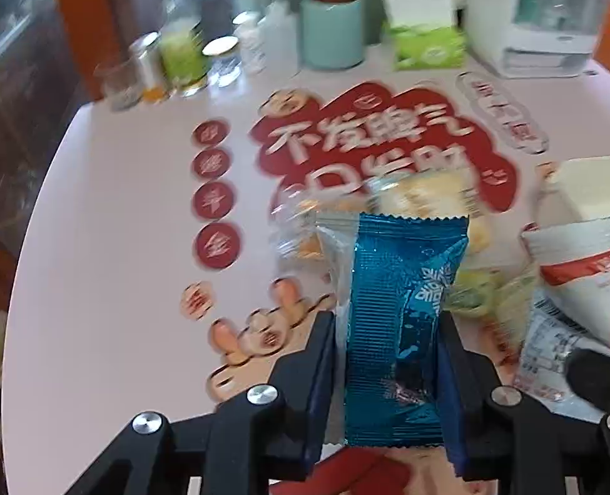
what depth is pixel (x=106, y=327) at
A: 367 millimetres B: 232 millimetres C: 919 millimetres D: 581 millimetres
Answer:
A
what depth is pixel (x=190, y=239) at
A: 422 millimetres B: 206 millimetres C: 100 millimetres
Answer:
A
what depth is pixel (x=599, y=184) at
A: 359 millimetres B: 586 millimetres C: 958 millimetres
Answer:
A
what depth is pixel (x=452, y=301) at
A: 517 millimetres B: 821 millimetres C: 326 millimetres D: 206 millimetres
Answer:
C
